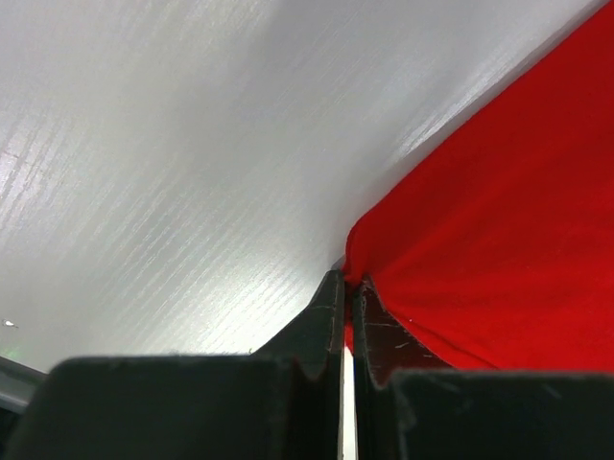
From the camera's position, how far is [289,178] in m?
0.128

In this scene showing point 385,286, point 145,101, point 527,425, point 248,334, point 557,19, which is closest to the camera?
point 527,425

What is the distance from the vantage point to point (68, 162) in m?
0.130

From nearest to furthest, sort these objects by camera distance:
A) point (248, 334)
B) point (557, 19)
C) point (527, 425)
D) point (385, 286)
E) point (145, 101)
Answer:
point (527, 425) < point (557, 19) < point (145, 101) < point (385, 286) < point (248, 334)

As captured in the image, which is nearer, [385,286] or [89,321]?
[385,286]

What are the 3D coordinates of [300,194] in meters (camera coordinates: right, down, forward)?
(-0.002, -0.011, 0.131)

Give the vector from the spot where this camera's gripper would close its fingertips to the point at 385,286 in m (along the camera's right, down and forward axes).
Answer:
(0.013, 0.001, -0.003)

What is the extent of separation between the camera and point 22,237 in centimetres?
14.8

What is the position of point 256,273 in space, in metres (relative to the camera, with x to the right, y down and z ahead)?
(-0.018, 0.016, 0.151)

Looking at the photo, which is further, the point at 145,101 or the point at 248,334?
the point at 248,334

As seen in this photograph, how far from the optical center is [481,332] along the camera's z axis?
6.08 inches

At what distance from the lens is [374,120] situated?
0.115 metres

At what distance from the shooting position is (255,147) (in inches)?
4.84

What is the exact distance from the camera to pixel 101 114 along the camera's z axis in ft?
0.395

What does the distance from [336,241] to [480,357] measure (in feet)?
0.263

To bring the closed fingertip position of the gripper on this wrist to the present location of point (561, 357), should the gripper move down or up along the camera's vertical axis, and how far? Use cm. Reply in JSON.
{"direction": "down", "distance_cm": 3.4}

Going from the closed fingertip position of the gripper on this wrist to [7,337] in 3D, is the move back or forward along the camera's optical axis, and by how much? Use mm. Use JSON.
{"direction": "forward", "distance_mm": 31}

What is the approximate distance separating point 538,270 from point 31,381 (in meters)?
0.220

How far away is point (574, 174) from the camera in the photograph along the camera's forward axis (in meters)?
0.118

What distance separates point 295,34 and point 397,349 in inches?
3.12

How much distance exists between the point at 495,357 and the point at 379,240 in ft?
0.251

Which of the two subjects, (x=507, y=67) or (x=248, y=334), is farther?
(x=248, y=334)

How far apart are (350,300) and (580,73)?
0.088m

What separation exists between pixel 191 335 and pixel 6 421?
0.367 feet

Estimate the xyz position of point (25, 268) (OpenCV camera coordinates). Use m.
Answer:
(-0.099, 0.014, 0.156)

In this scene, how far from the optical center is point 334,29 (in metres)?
0.103

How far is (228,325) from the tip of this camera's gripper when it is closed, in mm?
53
